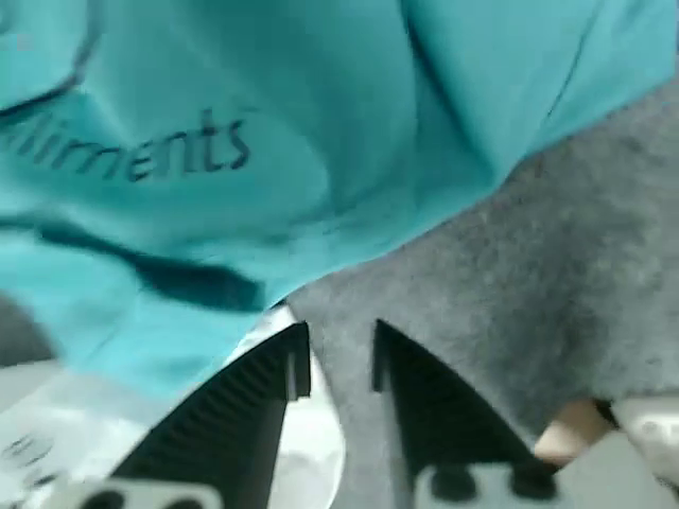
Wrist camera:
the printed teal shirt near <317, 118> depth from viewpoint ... 0.16 m
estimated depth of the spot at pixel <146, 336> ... 0.17 m
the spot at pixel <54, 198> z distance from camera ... 0.17 m
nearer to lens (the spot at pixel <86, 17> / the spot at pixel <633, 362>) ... the spot at pixel <86, 17>
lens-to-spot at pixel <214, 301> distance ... 0.18 m
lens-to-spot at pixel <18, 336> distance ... 0.21 m
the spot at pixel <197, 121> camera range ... 0.17 m
